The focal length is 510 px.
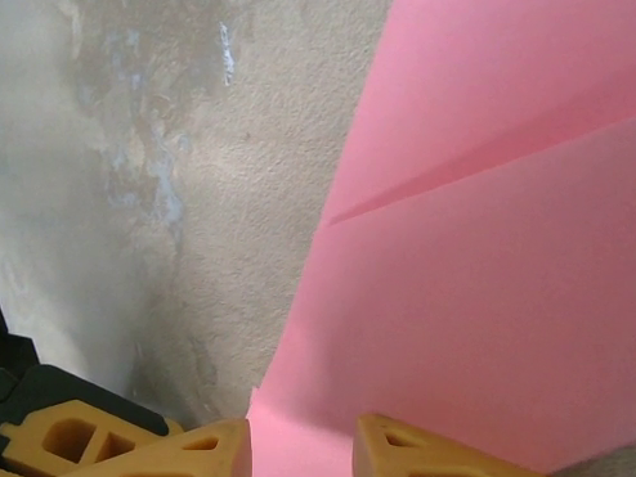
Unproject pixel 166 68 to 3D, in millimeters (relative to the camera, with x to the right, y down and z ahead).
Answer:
(-36, -41, 122)

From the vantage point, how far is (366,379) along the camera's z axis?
91mm

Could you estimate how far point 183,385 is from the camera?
5.65 inches

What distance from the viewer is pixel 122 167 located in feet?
0.47

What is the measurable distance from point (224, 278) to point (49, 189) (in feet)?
0.34

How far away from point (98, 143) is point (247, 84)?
2.76 inches

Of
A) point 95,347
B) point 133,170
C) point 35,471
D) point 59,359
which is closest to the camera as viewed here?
point 35,471

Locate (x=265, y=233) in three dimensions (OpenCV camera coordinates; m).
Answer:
(-0.011, -0.001, 0.108)

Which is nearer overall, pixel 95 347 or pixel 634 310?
pixel 634 310

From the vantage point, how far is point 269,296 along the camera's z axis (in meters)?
0.11

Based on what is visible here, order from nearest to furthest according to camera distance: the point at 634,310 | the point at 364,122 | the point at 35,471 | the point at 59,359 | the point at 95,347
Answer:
the point at 634,310 → the point at 364,122 → the point at 35,471 → the point at 95,347 → the point at 59,359

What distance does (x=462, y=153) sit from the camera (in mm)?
73

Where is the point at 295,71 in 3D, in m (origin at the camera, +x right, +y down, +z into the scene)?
(-0.004, -0.031, 0.095)

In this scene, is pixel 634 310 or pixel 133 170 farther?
pixel 133 170

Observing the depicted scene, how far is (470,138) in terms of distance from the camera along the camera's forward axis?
72 millimetres

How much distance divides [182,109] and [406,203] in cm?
6.6

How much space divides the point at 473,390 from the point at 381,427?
0.056ft

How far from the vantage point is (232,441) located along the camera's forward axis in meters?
0.08

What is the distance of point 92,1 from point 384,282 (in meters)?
0.12

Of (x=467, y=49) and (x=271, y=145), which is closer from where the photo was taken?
(x=467, y=49)

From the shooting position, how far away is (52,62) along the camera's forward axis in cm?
16.3

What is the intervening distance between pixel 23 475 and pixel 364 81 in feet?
0.37

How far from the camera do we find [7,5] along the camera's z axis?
0.18 metres
